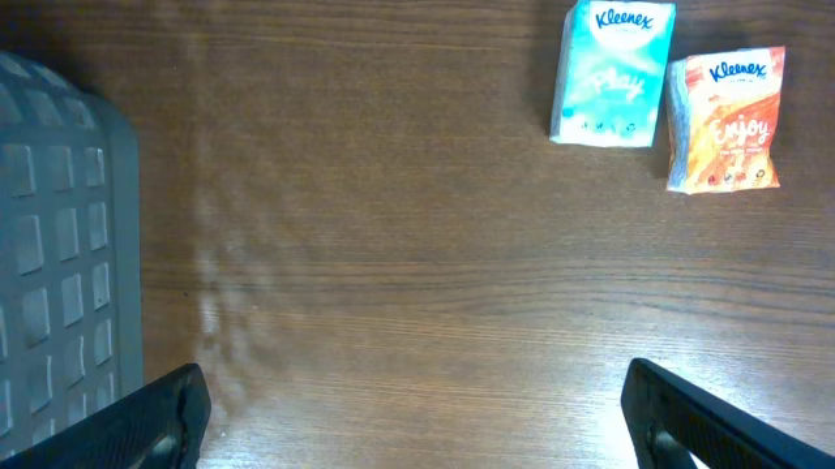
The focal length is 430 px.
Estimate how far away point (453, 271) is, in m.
0.286
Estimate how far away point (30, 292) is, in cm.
20.6
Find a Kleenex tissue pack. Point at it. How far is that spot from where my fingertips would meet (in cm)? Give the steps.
Where the fingertips would meet: at (414, 385), depth ≈ 9.5 cm
Kleenex tissue pack: at (616, 31), depth ≈ 22.5 cm
Forward = object depth − fingertip depth = 22.5 − 9.5 = 13.0 cm
Right of the fingertips ≈ 10.7 cm
Down from the fingertips ≈ -14.3 cm
Distance = √(forward² + right² + down²) = √(13.0² + 10.7² + (-14.3)²) = 22.1 cm
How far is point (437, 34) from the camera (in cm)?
26.0
